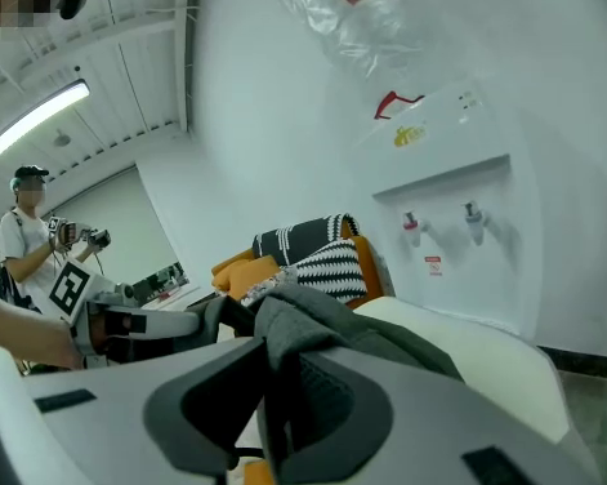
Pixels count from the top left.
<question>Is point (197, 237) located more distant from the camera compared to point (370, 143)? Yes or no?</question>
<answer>Yes.</answer>
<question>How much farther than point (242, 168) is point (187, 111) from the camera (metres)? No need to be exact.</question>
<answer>Approximately 0.6m.</answer>
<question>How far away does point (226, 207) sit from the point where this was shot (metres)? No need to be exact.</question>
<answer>Approximately 3.0m.</answer>
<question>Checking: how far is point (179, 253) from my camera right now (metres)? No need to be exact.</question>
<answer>Approximately 2.7m.</answer>
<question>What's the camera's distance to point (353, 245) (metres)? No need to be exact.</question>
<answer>Approximately 0.9m.</answer>
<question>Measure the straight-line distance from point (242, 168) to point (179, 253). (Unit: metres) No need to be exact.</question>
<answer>Approximately 1.9m.</answer>
